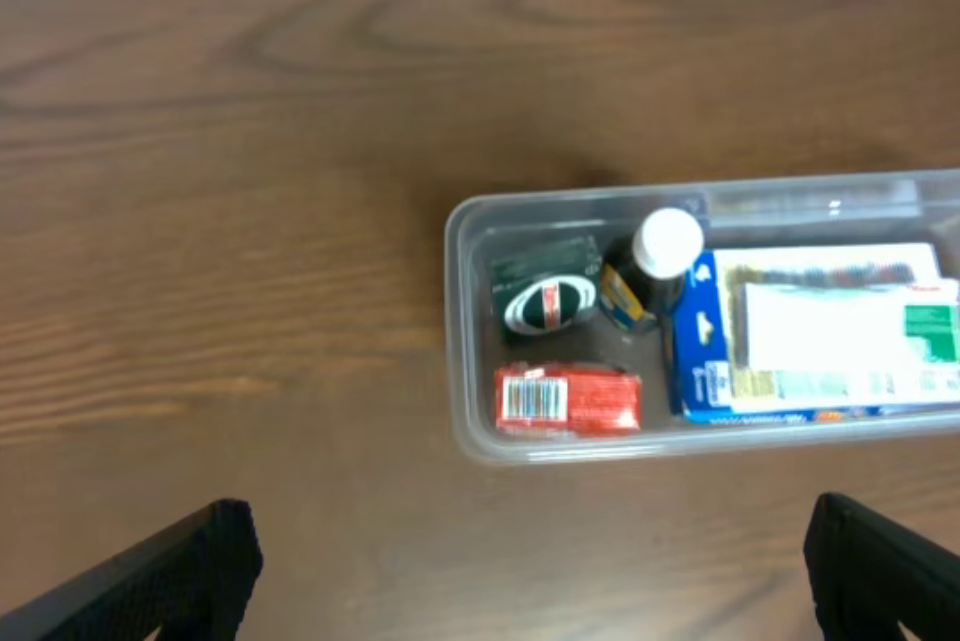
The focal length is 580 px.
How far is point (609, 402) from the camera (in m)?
0.281
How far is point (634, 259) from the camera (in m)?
0.296
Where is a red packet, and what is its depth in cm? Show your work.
Pixel: (559, 399)
Endpoints: (496, 399), (639, 399)
Size in the image = 639 - 496 = 143 px
Actual size: about 6.9 cm
Depth = focal length * actual size / size in the image = 580 * 6.9 / 143 = 28.0 cm
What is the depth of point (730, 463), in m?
0.363
